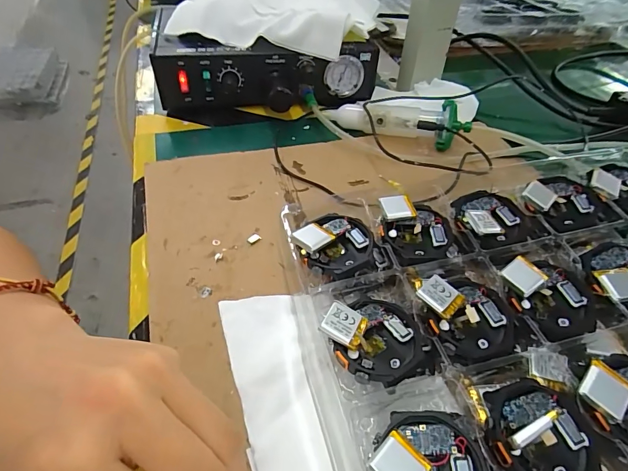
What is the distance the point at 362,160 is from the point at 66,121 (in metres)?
2.045

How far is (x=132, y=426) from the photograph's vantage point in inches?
5.19

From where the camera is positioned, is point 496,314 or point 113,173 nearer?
point 496,314

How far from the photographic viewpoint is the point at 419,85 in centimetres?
46.4

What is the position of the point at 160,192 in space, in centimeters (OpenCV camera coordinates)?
(-13.0, -3.6, 34.4)

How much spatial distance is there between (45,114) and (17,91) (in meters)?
0.148

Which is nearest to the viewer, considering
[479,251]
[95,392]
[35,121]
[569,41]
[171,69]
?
[95,392]

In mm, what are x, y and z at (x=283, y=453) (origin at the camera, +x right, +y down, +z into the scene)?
(-15, 112, 200)

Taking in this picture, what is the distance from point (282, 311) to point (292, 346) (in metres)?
0.028

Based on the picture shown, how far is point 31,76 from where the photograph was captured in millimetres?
2001

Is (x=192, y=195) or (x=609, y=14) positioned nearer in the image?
(x=192, y=195)

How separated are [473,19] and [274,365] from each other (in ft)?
2.002

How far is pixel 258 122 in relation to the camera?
1.455 feet

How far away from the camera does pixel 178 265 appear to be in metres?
0.292

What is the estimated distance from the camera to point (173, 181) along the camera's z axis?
1.161ft

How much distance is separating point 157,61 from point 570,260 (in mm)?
404

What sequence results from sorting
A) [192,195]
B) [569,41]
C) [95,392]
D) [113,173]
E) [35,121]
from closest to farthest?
[95,392] < [192,195] < [569,41] < [113,173] < [35,121]

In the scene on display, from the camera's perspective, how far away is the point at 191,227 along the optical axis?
0.316 metres

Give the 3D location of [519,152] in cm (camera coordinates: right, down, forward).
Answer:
(21.1, -8.4, 40.1)

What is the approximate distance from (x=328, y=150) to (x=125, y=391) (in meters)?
0.309

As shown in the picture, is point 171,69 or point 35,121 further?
point 35,121

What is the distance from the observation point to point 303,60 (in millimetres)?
429

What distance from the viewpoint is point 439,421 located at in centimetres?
18.1
